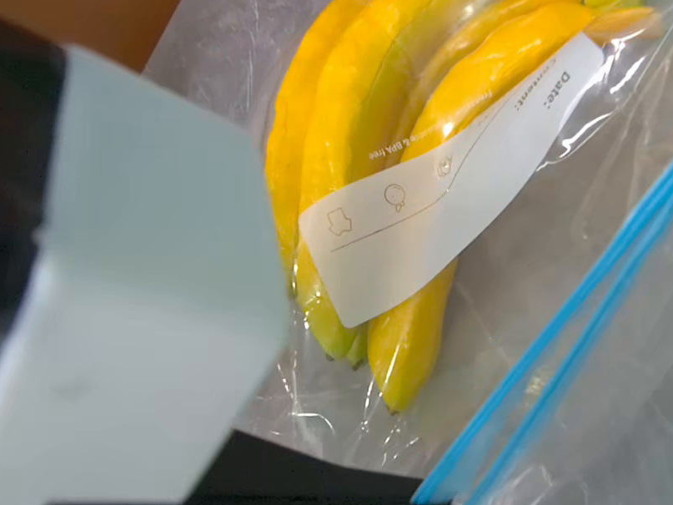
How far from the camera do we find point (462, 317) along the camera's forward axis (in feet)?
0.80

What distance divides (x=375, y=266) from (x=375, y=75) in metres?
0.09

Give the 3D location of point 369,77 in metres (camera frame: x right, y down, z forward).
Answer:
(0.017, -0.074, 0.261)

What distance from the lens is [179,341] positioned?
4.8 centimetres

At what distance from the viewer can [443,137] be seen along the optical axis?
0.24 metres

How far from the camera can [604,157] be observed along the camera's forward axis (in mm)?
227

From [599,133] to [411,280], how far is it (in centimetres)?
10.4

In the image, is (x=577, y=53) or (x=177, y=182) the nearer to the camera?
(x=177, y=182)

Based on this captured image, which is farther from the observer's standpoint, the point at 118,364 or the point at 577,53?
the point at 577,53

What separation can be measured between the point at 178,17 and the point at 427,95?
0.47 meters

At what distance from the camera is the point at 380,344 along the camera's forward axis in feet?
0.74

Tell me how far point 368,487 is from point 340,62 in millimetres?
192

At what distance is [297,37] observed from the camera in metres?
0.46

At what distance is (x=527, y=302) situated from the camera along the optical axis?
22.4 centimetres

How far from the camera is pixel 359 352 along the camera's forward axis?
0.779ft

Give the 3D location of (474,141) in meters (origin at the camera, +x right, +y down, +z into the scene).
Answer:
(0.058, -0.043, 0.229)

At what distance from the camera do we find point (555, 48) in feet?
0.76

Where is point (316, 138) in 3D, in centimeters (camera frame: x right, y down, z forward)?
(-0.7, -4.7, 25.8)

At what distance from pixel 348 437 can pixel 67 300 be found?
0.23 metres

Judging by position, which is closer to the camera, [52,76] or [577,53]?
[52,76]
